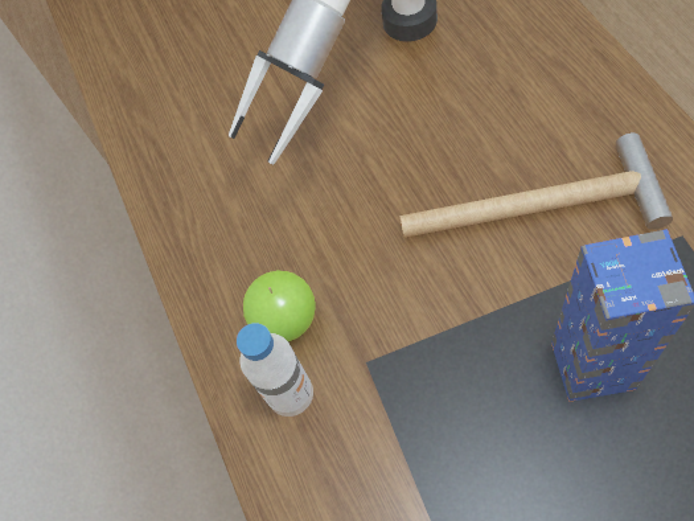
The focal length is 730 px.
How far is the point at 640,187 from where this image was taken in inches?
31.20

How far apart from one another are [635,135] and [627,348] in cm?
31.7

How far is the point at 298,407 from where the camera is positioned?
2.410ft

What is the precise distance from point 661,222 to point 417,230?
25.7cm

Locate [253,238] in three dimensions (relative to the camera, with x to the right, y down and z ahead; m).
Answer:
(-0.110, -0.026, 0.857)

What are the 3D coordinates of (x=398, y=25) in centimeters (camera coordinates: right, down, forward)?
(6.6, -29.9, 93.9)

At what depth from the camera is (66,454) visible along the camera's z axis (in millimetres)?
739

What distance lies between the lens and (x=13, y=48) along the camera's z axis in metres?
1.459

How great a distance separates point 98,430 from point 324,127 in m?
0.461

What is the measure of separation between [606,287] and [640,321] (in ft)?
0.126

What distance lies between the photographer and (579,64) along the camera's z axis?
909mm

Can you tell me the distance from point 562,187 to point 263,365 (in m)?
0.389

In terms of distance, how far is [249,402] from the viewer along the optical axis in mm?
763

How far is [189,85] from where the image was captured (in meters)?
0.983

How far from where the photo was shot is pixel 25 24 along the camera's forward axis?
223.7 cm

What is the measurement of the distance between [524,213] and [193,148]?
420 mm

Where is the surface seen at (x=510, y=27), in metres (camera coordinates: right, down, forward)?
(0.211, -0.301, 0.952)

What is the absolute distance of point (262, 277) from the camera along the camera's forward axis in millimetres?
759
